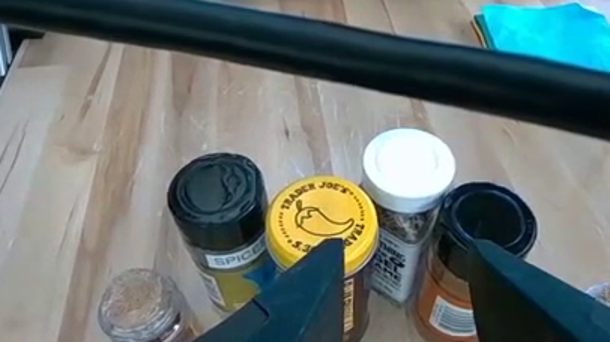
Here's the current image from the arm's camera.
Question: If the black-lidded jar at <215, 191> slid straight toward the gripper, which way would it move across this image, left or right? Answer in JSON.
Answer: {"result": "right"}

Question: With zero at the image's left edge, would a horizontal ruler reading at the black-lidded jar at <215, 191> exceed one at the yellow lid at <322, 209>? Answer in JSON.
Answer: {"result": "no"}

